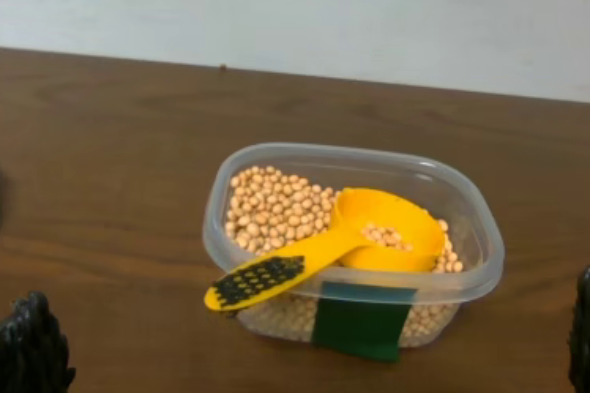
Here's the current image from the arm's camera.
Would the gripper still be short of the scoop at pixel <276, 270> after advancing 2 inches in the direction it points? Yes or no?
=> Yes.
In order to align with the scoop at pixel <276, 270>, should the arm translate left or right? Reply in plain English.
=> Relative to the end effector, the scoop at pixel <276, 270> falls on the left.
